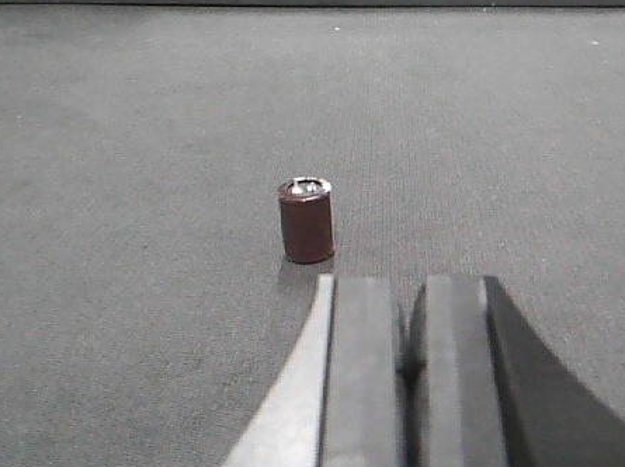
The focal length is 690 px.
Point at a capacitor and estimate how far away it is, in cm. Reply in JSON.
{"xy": [306, 219], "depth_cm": 38.6}
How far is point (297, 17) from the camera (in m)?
0.89
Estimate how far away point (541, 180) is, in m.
0.49
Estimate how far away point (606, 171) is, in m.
0.50
